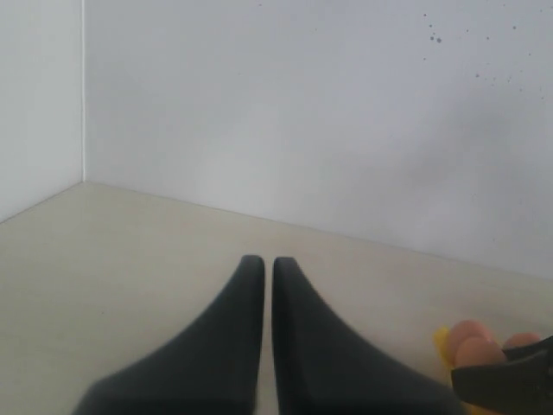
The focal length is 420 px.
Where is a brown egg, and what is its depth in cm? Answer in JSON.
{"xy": [467, 328], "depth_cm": 38.8}
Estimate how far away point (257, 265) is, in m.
0.111
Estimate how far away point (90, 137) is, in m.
0.750
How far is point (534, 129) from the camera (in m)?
0.585
